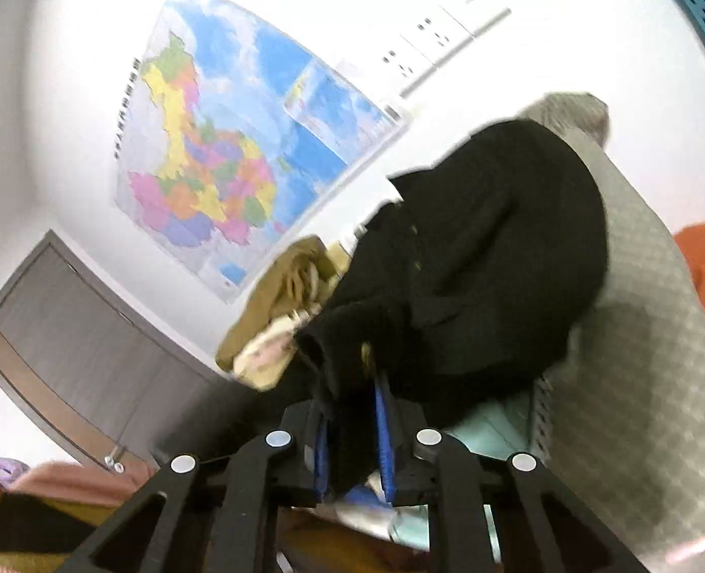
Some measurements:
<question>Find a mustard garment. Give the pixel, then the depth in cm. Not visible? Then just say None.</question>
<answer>(273,297), 64.3 centimeters</answer>
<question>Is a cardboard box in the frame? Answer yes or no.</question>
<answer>No.</answer>
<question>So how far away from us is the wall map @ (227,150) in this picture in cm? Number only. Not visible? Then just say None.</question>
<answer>62.7</answer>
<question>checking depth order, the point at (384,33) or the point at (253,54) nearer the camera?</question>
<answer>point at (384,33)</answer>
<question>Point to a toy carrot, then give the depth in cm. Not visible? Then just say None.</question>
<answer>None</answer>
